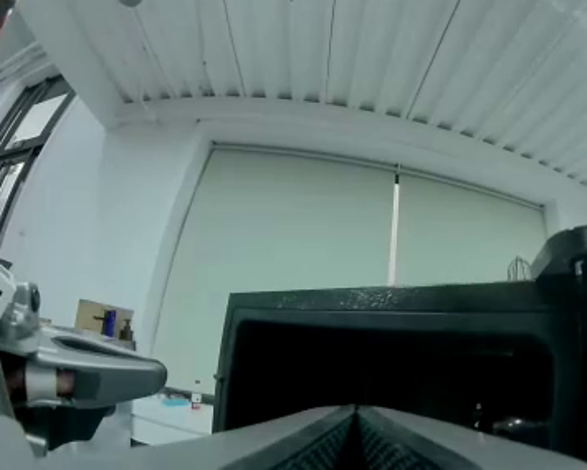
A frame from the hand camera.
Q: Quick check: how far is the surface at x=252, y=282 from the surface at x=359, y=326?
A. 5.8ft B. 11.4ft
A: A. 5.8ft
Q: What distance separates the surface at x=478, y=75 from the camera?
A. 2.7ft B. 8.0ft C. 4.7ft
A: C. 4.7ft
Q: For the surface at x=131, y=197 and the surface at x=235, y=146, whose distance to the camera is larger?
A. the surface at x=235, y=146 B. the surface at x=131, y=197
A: A. the surface at x=235, y=146
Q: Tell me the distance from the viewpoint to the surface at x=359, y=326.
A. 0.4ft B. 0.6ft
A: B. 0.6ft
